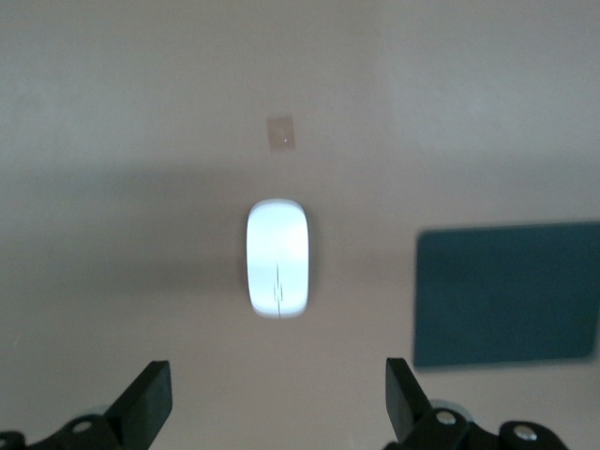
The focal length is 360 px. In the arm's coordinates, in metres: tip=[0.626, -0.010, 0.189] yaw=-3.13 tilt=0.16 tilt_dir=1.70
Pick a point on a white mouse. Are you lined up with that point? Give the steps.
White mouse: at (277, 227)
Where the gripper would land: (288, 246)
Gap right in the picture ≈ -0.009 m
Gap up in the picture ≈ 0.018 m
Picture right, in the arm's axes = (cos(yaw), sin(yaw)) = (cos(-3.13), sin(-3.13)) = (-1.000, -0.012)
Picture up, in the arm's axes = (-sin(yaw), cos(yaw)) = (0.012, -1.000)
Move = gap right × picture right + gap up × picture up = -0.009 × (-1.000, -0.012) + 0.018 × (0.012, -1.000) = (0.009, -0.018) m
Target = tip + move = (0.626, -0.010) + (0.009, -0.018) = (0.635, -0.028) m
Distance to move = √(0.009² + (-0.018)²) = 0.02012 m
Lined up (within 0.02 m)? 0.02012 ≥ 0.02, so no
